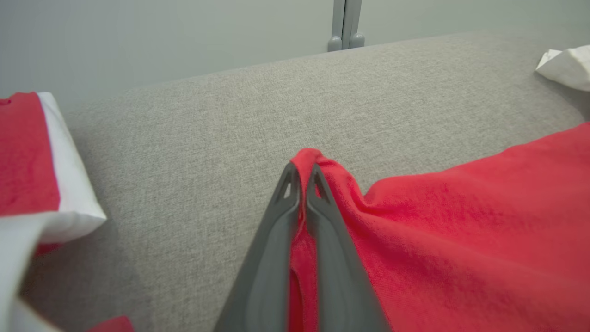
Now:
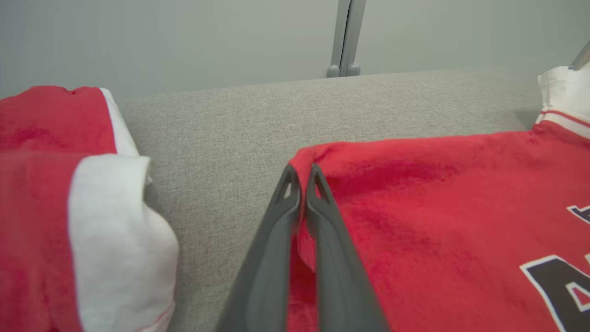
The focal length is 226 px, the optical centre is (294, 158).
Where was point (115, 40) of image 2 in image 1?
[88, 29]
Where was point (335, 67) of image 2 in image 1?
[337, 38]
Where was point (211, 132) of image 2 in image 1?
[189, 136]
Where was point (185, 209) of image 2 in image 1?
[154, 254]
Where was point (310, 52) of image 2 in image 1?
[307, 24]
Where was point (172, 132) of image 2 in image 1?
[141, 140]
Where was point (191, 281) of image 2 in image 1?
out of view
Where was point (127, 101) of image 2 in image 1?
[92, 101]
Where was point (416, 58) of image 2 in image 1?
[427, 22]
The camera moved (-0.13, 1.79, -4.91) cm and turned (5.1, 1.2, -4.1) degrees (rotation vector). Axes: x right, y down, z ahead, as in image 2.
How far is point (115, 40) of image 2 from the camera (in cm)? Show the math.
Match in image 1: (88, 29)
Lens distortion: too large to triangulate
Depth ≈ 50.3 cm
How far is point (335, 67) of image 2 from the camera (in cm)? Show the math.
Match in image 1: (337, 38)
Lens distortion: small
Without the rotation = (337, 38) rotated by (-5.1, -1.2, 4.1) degrees = (338, 66)
Shift in x = 338 - 335 = 3 px, too small to triangulate
Depth ≈ 68.1 cm
